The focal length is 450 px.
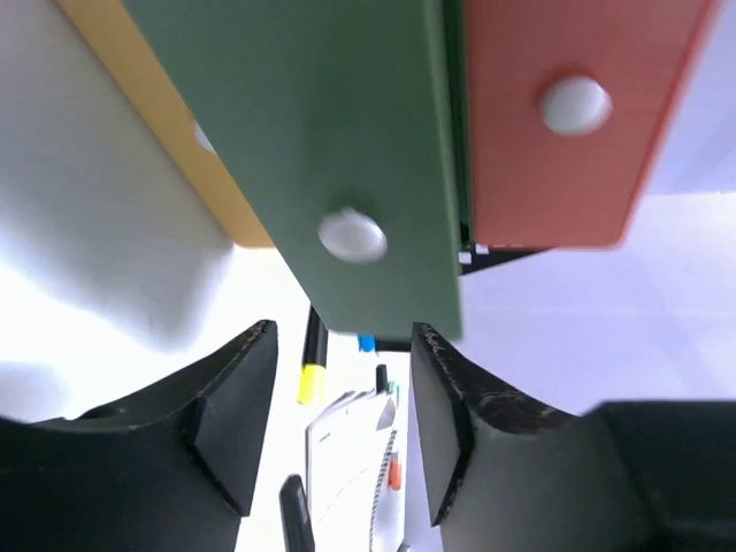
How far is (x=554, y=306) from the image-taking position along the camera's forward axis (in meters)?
0.945

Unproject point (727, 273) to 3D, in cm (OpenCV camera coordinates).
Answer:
(71.9, -1.4, 87.2)

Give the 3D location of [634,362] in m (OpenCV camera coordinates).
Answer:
(0.544, 0.163, 0.885)

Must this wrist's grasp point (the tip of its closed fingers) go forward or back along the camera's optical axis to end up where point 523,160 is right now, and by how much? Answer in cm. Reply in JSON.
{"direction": "forward", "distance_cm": 4.7}

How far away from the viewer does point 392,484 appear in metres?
0.753

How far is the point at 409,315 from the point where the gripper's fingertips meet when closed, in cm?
6.2

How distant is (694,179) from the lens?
858 mm

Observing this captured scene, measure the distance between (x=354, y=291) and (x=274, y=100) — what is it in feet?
0.314

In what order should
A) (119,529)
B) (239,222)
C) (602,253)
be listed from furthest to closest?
(602,253)
(239,222)
(119,529)

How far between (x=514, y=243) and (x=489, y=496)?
0.194m

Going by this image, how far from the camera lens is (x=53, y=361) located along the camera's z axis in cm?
17.0

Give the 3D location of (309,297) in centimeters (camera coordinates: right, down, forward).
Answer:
(-2.3, 0.8, 20.9)

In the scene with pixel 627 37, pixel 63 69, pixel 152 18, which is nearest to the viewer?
pixel 152 18

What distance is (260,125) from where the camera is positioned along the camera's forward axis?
12.7 cm

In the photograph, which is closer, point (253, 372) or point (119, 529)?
point (119, 529)

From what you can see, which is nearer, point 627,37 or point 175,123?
point 627,37

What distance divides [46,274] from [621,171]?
0.774 feet

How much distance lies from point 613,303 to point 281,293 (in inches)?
31.71

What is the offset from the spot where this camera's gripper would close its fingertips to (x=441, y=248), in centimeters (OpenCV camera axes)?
(3.4, -2.8, 1.1)

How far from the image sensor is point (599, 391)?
892 mm

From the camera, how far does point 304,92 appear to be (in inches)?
4.56

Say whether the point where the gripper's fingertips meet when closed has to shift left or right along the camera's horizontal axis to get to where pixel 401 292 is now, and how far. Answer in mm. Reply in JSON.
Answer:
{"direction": "right", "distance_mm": 23}

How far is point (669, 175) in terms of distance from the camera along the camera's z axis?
84.3cm

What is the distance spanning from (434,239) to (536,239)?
0.102 metres

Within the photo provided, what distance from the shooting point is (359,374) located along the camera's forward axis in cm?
58.5

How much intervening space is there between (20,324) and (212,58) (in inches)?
4.70

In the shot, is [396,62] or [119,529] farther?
[396,62]
